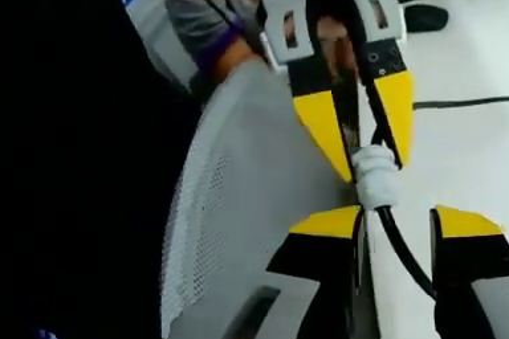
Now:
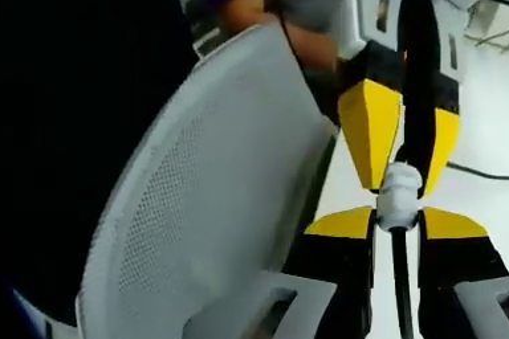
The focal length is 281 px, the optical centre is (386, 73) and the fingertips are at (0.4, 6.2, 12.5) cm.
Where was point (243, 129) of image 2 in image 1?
[263, 165]
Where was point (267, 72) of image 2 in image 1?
[262, 104]
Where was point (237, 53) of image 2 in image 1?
[228, 101]
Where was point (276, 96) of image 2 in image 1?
[282, 121]
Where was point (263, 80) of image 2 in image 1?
[262, 113]
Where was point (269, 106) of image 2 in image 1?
[281, 134]
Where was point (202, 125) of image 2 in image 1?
[222, 178]
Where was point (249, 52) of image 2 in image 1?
[238, 95]
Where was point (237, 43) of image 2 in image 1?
[224, 91]
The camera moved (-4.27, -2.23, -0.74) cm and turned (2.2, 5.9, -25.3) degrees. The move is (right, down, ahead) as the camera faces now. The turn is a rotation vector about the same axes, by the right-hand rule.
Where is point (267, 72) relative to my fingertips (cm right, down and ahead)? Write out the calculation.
Same point in image 1: (262, 104)
Lens distortion: small
Corrected for the turn = (262, 104) rotated by (-2.2, -5.9, 25.3) degrees = (222, 51)
Disparity in x = 222 - 267 = -45 px
Pixels from centre = 222 - 386 = -164 px
Depth = (focal length × move right - pixels from centre × move ahead) / disparity = (281 × (-4.27) - (-164) × (-0.74)) / (-45) = (-1199.87 - 121.36) / (-45) = -1321.23 / (-45) = 29.4 cm
Right of the camera ≈ -13.4 cm
Down from the camera ≈ -0.1 cm
From the fingertips = (right, down, depth) - fingertips = (-13.4, -0.1, 29.4) - (0.4, 6.2, 12.5) = (-13.8, -6.3, 16.9) cm
Is that point where the fingertips would close? no
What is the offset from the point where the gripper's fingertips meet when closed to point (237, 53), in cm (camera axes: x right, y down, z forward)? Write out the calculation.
Same point in image 1: (228, 101)
Lens distortion: too large to triangulate
Estimated depth ≈ 24.6 cm
Right of the camera ≈ -14.5 cm
Down from the camera ≈ -1.9 cm
From the fingertips = (right, down, depth) - fingertips = (-14.5, -1.9, 24.6) - (0.4, 6.2, 12.5) = (-14.9, -8.1, 12.1) cm
Is that point where the fingertips would close? no
